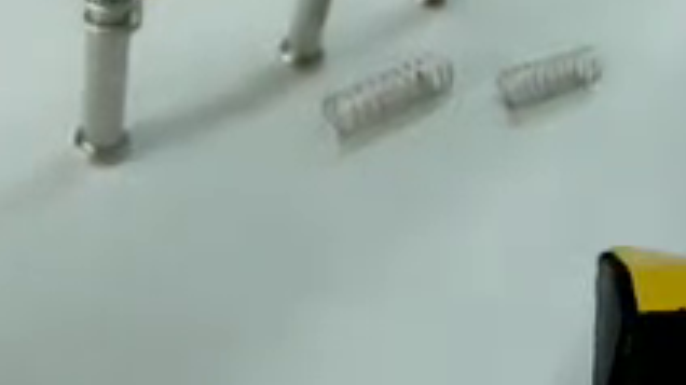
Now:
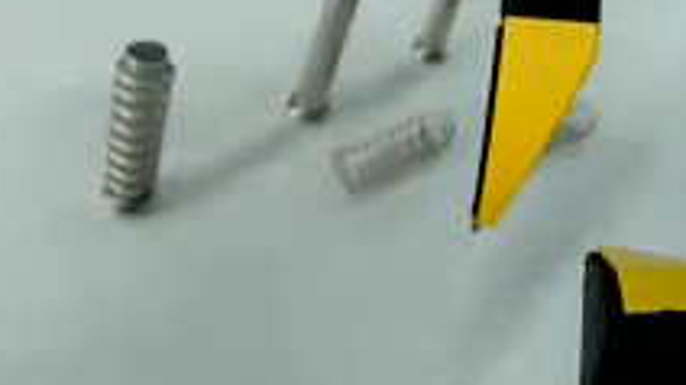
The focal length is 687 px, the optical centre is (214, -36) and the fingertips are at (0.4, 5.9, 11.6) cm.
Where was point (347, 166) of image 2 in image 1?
[340, 112]
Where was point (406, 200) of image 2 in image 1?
[401, 148]
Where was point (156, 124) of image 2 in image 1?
[130, 67]
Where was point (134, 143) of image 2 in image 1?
[108, 89]
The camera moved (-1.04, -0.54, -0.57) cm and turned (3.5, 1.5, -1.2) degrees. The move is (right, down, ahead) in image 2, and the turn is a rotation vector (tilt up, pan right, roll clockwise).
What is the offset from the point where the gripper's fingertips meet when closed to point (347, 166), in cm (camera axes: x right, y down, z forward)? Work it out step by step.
Same point in image 1: (340, 112)
Lens distortion: too large to triangulate
Estimated depth ~ 22.2 cm
Right of the camera ~ 4.5 cm
Down from the camera ~ 6.8 cm
Offset = (right, down, depth) - fingertips = (4.5, 6.8, 22.2) - (0.4, 5.9, 11.6) = (4.1, 0.9, 10.6) cm
Between the fingers? no
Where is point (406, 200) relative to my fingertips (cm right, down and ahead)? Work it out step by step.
Same point in image 1: (401, 148)
Lens distortion: too large to triangulate
Estimated depth ~ 22.1 cm
Right of the camera ~ 6.6 cm
Down from the camera ~ 8.2 cm
Offset = (right, down, depth) - fingertips = (6.6, 8.2, 22.1) - (0.4, 5.9, 11.6) = (6.2, 2.3, 10.5) cm
Between the fingers? no
